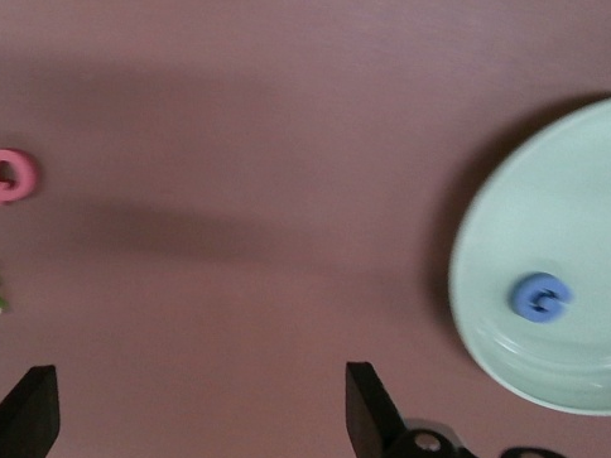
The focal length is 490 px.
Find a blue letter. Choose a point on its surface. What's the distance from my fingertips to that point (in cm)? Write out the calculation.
Where the fingertips would meet: at (201, 371), depth ≈ 16.4 cm
Blue letter: at (540, 295), depth ≈ 29.8 cm
Forward = object depth - fingertip depth = 29.8 - 16.4 = 13.4 cm
Right of the fingertips ≈ 20.0 cm
Down from the fingertips ≈ 0.3 cm
Straight-line distance = √(forward² + right² + down²) = √(13.4² + 20.0² + 0.3²) = 24.1 cm
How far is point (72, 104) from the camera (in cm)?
28.5
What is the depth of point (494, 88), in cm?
27.3
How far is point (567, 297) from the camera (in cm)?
29.7
